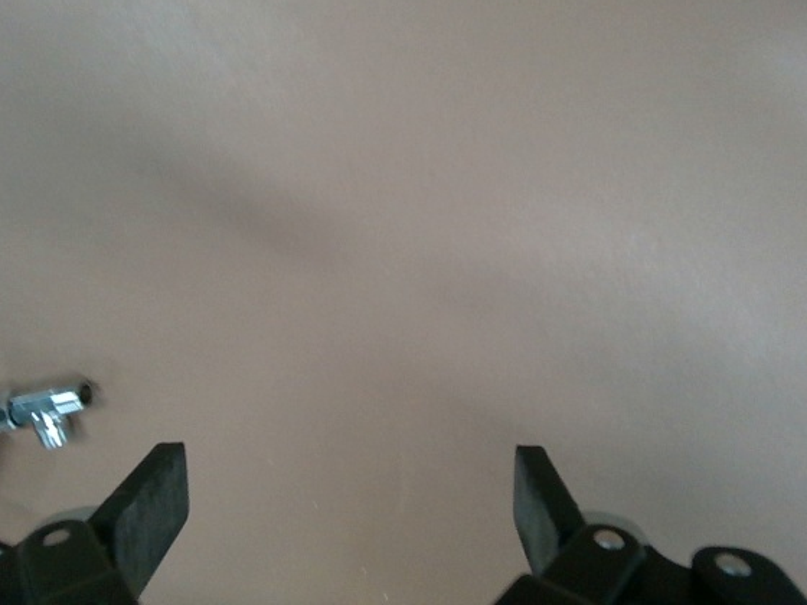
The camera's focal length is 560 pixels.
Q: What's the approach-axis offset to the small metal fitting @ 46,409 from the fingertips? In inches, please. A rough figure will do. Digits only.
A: 7
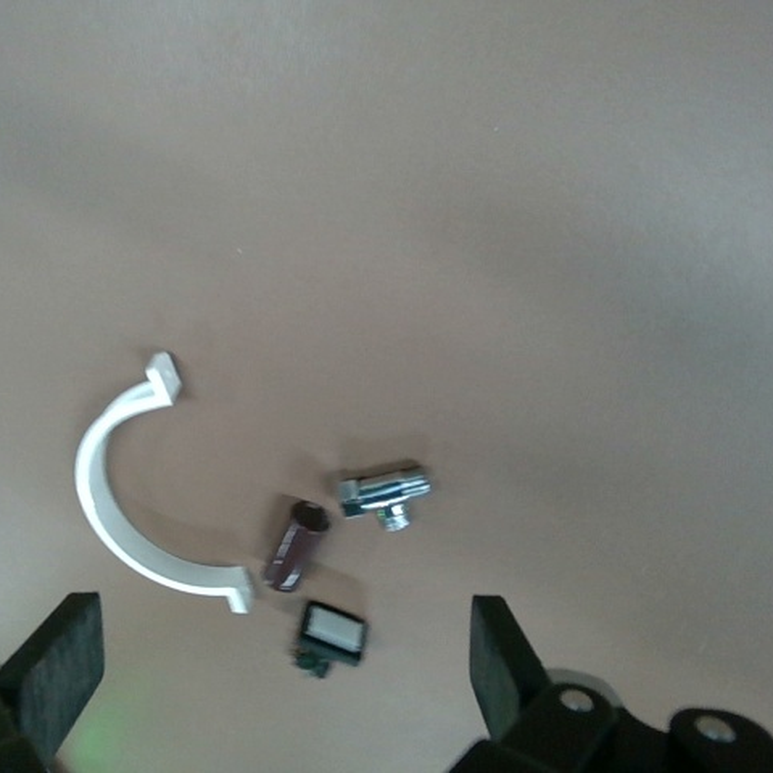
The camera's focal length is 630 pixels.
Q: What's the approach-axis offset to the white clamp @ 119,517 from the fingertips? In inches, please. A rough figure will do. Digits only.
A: 11
